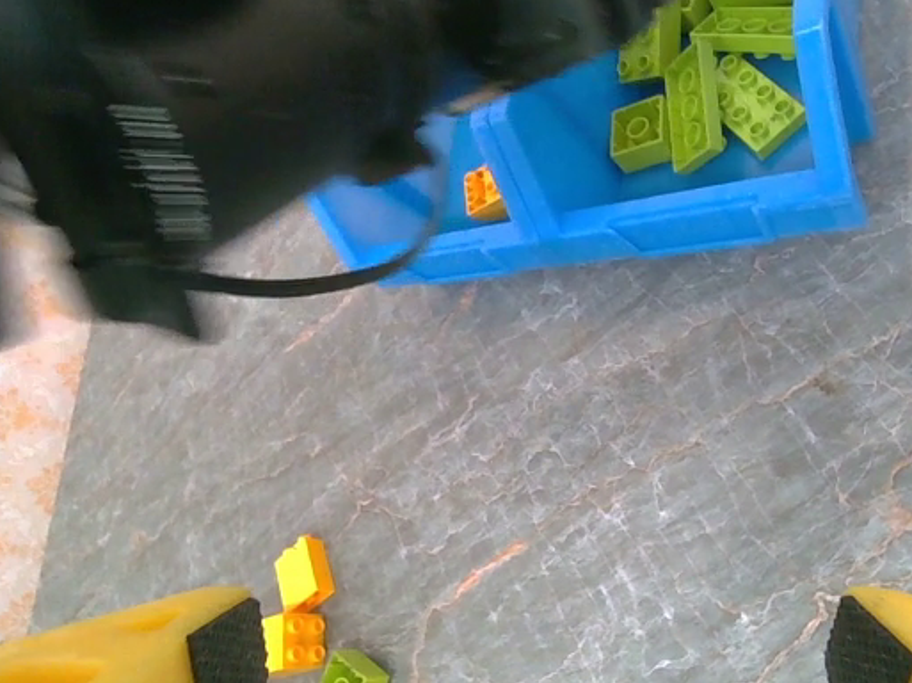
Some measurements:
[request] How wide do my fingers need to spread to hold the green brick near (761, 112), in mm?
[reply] Maybe 32 millimetres.
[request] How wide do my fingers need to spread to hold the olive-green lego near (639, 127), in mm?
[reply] Maybe 33 millimetres.
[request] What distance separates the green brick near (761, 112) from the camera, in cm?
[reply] Depth: 36.4 centimetres.
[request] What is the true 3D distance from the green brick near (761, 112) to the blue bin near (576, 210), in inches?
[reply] Just about 4.4 inches.
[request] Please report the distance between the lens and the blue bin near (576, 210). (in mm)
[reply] Around 354 millimetres.
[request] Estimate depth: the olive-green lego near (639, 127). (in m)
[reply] Maybe 0.398 metres.
